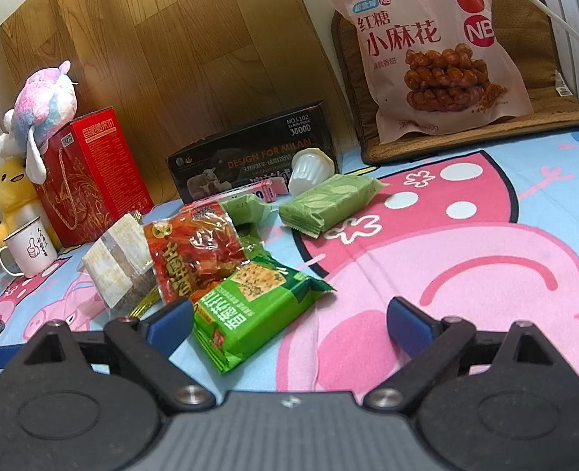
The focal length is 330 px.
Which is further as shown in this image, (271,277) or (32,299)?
(32,299)

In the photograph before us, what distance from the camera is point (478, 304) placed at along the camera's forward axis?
14.0 centimetres

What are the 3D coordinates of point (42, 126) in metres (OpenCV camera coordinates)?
(-0.408, -0.177, 0.407)

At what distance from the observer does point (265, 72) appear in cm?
43.9

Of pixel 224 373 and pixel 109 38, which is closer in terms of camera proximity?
pixel 224 373

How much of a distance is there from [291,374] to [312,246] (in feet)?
0.375

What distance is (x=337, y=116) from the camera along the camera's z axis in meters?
0.466

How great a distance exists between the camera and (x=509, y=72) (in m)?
0.300

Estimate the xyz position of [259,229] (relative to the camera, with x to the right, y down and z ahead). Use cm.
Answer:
(-2.8, -0.5, 30.1)

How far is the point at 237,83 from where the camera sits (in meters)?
0.453

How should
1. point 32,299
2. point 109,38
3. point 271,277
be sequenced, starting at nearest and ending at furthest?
point 271,277
point 32,299
point 109,38

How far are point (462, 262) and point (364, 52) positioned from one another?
1.040 ft

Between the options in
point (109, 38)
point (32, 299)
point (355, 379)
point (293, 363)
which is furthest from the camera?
point (109, 38)

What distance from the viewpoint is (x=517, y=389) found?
1.95 inches

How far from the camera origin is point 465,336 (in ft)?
0.262

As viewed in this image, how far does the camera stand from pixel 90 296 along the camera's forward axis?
303 millimetres

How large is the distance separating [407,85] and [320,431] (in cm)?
39.3

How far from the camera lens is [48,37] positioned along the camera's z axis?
0.426 meters

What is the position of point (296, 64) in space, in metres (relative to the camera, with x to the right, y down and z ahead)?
(0.011, -0.244, 0.429)

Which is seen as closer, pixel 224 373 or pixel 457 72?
pixel 224 373

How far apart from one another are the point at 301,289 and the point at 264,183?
8.11 inches

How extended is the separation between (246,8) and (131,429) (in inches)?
19.36

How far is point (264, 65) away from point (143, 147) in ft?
0.850
